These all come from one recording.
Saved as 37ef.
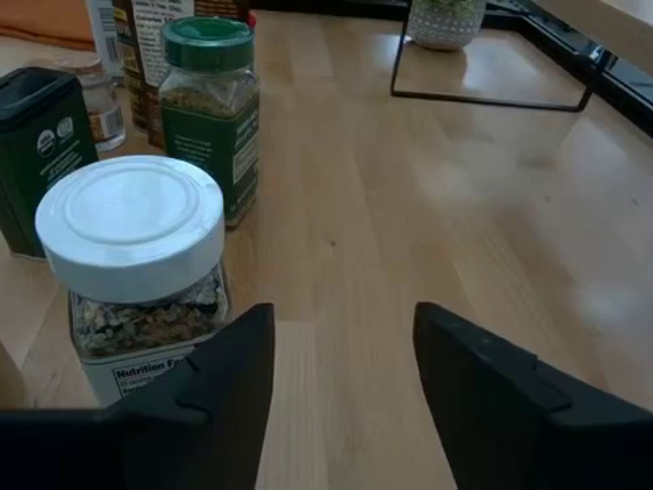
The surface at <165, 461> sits 42 mm from the camera.
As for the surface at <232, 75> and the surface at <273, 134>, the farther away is the surface at <273, 134>.
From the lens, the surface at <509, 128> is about 420 mm away.
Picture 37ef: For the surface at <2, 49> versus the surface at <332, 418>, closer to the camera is the surface at <332, 418>.
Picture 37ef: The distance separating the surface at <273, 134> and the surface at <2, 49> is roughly 312 mm.
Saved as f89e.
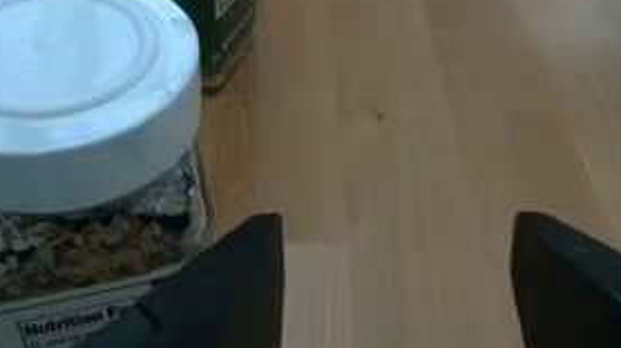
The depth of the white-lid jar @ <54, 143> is 98 mm.
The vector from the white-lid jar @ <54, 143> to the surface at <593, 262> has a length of 70 mm.
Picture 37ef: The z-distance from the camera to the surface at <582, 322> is 247 mm.
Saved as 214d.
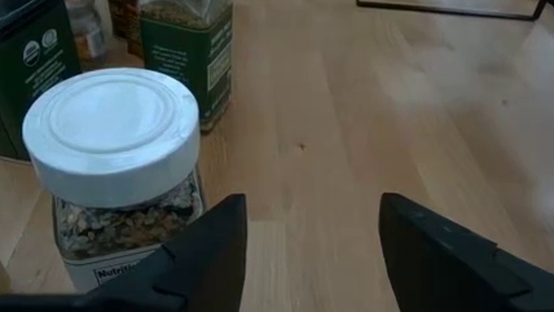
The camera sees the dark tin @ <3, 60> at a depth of 195 mm.
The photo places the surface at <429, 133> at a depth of 292 mm.
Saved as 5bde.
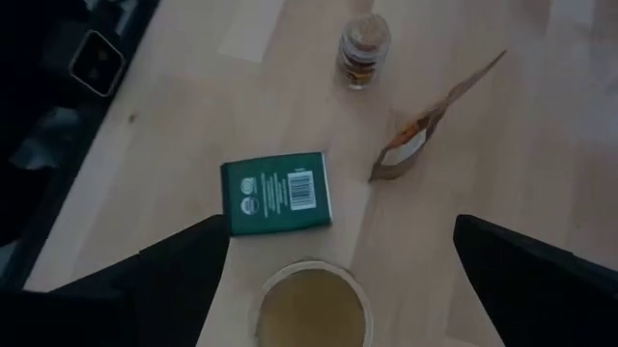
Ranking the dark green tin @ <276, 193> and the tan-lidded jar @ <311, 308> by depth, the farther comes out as the dark green tin.
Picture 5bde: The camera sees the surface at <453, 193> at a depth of 272 mm.
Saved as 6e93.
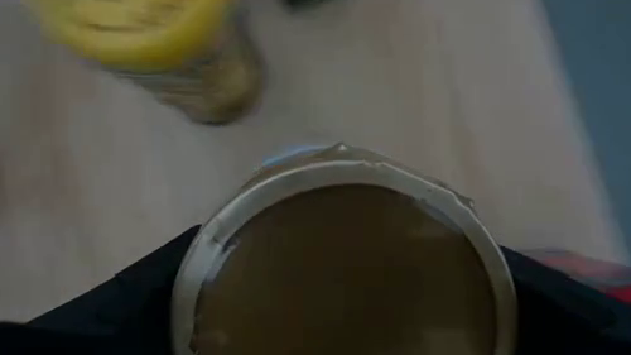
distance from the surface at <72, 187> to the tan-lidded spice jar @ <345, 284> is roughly 337 mm
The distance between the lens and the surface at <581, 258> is 198 mm.
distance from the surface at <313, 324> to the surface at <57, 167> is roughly 343 mm
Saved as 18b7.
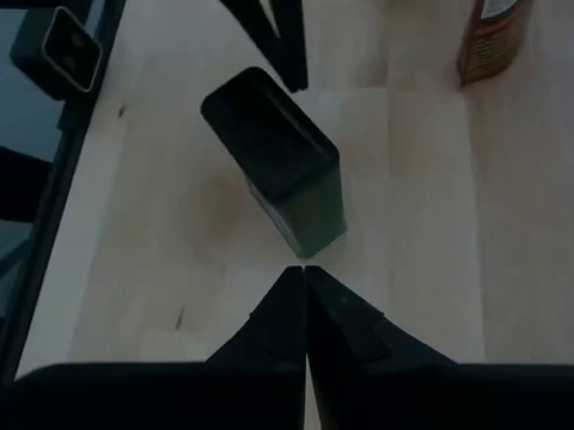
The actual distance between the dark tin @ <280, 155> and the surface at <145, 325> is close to 130 mm.
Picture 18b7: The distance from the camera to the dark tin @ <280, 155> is 141 mm.
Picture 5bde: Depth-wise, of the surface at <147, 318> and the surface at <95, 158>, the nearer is the surface at <147, 318>.
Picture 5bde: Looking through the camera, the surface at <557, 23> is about 314 mm away.
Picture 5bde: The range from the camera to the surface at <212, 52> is 298 mm.
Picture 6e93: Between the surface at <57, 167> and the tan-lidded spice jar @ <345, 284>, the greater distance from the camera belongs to the surface at <57, 167>.
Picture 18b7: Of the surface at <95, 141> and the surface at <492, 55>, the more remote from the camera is the surface at <95, 141>.
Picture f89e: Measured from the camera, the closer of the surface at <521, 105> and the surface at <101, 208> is the surface at <101, 208>.
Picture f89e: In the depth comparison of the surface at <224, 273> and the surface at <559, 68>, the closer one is the surface at <224, 273>.
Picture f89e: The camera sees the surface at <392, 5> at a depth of 317 mm.
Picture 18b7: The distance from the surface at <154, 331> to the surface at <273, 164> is 124 mm.
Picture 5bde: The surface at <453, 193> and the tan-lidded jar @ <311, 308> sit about 179 mm from each other.
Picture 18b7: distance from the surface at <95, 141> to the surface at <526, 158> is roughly 264 mm
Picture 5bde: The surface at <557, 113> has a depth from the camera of 292 mm.
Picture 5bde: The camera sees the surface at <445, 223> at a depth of 266 mm.
